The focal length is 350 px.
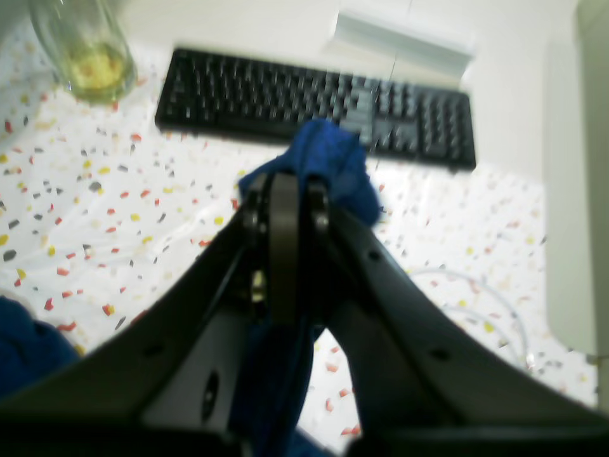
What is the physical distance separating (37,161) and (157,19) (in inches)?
11.09

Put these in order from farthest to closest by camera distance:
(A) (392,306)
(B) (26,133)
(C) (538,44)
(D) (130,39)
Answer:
(C) (538,44) > (D) (130,39) > (B) (26,133) > (A) (392,306)

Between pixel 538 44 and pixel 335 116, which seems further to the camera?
pixel 538 44

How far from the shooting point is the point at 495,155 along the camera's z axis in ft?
1.642

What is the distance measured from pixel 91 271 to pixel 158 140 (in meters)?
0.182

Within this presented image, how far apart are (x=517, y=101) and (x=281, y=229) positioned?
60.2 centimetres

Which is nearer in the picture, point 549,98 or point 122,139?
point 122,139

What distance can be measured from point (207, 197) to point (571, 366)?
1.525ft

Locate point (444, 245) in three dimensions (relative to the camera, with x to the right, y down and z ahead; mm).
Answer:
(173, 22, 436)

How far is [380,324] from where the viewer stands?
2.58 inches

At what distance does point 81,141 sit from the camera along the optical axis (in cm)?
42.9

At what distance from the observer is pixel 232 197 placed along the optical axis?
426 mm

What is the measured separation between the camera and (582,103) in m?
0.557

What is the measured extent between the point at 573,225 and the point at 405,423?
1.771 feet

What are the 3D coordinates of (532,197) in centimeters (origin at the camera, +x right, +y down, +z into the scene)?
(31.1, -4.3, 48.2)

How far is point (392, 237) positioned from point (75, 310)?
1.189 feet

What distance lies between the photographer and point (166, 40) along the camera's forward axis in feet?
1.669

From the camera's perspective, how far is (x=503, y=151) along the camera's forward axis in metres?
0.506

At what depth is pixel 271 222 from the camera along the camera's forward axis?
9.2 cm

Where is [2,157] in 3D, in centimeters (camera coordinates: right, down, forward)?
(-36.7, -8.7, 40.8)

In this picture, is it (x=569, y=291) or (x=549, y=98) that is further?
(x=549, y=98)

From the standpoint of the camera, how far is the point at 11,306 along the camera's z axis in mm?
345

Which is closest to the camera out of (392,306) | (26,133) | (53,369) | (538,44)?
(392,306)
